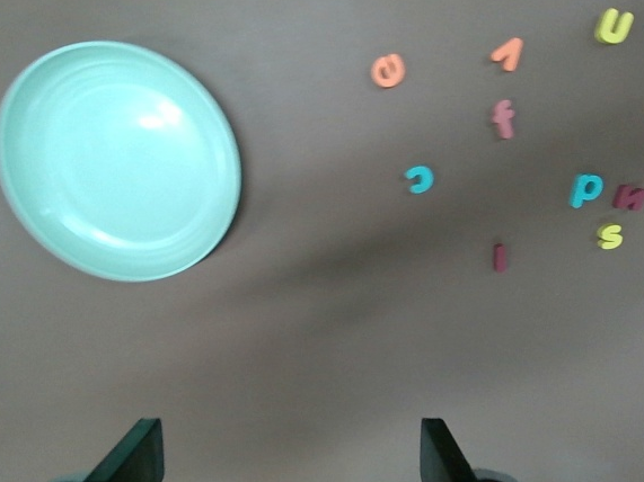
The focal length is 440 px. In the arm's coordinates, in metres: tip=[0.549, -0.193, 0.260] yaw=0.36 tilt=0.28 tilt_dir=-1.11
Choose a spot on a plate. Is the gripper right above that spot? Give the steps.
Plate: at (117, 153)
Spot straight below the gripper: (300, 228)
Gap right in the image: about -0.155 m
Gap up in the image: about 0.076 m
Image right, in the arm's axes = (cos(yaw), sin(yaw)) = (cos(0.36), sin(0.36)) = (0.936, 0.352)
Image up, in the arm's axes = (-sin(yaw), cos(yaw)) = (-0.352, 0.936)
Move = gap right * image right + gap up * image up = -0.155 * (0.936, 0.352) + 0.076 * (-0.352, 0.936) = (-0.172, 0.017) m
Goal = tip + move = (0.549, -0.193) + (-0.172, 0.017) = (0.377, -0.176) m
Distance to move = sqrt((-0.172)^2 + 0.017^2) = 0.173 m
Lined up (within 0.02 m)? 0.173 >= 0.02, so no
